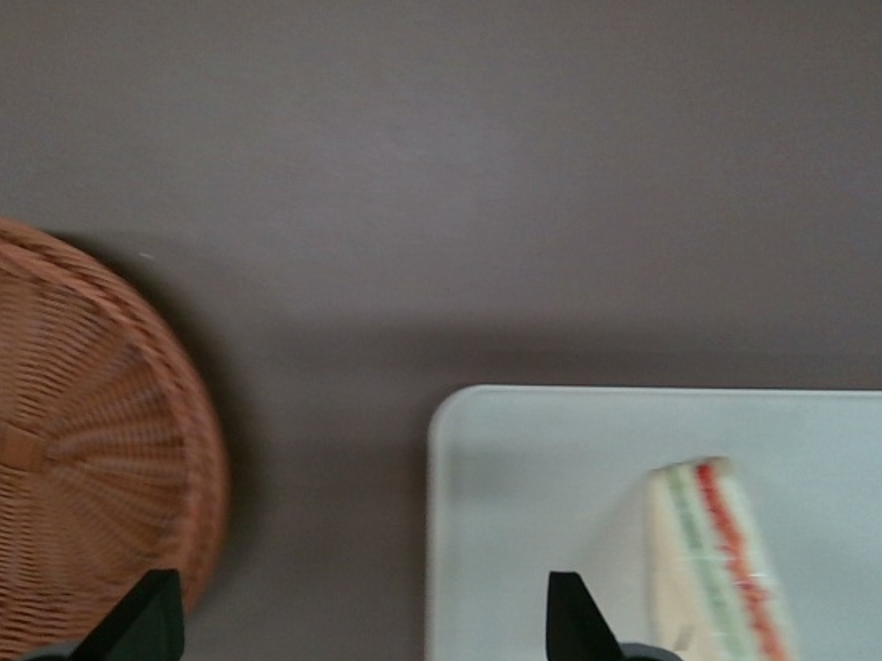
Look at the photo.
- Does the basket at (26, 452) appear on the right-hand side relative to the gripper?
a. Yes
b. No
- b
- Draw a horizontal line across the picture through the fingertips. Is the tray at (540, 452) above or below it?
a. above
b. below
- a
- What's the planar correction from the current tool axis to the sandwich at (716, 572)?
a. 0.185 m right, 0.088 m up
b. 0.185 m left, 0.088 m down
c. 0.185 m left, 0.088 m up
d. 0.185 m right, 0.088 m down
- d
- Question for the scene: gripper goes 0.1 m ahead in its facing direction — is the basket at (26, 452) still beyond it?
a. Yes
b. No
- a
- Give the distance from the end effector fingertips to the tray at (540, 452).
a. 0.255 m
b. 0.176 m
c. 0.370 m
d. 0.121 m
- a
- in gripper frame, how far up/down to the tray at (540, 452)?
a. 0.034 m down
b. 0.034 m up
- a
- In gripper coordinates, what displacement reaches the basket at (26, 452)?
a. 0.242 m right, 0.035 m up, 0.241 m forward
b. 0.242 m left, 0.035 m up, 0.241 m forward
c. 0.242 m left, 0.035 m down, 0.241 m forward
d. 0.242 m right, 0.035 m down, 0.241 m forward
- c
